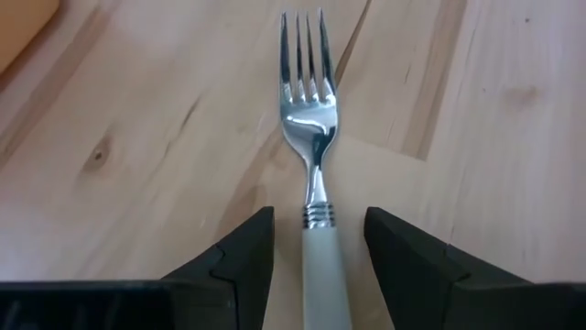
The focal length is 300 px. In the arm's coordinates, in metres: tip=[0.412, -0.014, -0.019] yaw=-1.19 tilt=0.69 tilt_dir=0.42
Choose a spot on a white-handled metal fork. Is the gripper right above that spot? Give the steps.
White-handled metal fork: pixel (316, 174)
Where the gripper would land: (323, 219)
Gap right in the picture ≈ -0.002 m
Gap up in the picture ≈ 0.013 m
Picture right, in the arm's axes = (cos(yaw), sin(yaw)) = (cos(-1.19), sin(-1.19)) = (0.372, -0.928)
Picture up, in the arm's axes = (-sin(yaw), cos(yaw)) = (0.928, 0.372)
Move = gap right · picture right + gap up · picture up = -0.002 · (0.372, -0.928) + 0.013 · (0.928, 0.372) = (0.011, 0.007) m
Target = tip + move = (0.412, -0.014) + (0.011, 0.007) = (0.423, -0.007) m
Length of the move = √(0.011² + 0.007²) = 0.013 m
Lined up (within 0.02 m)? 0.013 < 0.02, so yes
